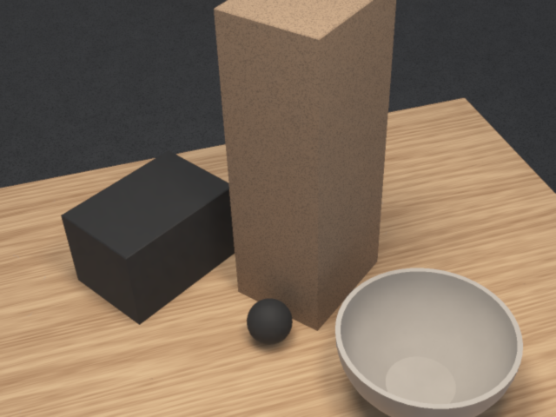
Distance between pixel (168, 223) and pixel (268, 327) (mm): 115mm
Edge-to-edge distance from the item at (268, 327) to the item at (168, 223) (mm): 72mm
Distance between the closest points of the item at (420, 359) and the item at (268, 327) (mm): 48mm
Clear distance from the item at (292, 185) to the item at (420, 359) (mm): 28mm
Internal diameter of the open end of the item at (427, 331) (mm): 122mm
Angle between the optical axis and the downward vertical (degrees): 51°
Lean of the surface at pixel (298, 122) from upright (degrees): 0°
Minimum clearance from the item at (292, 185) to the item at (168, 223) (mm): 31mm
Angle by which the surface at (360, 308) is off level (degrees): 74°
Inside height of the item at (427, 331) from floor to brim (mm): 57mm
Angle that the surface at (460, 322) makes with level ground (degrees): 55°
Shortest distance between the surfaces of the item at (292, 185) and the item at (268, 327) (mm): 7mm
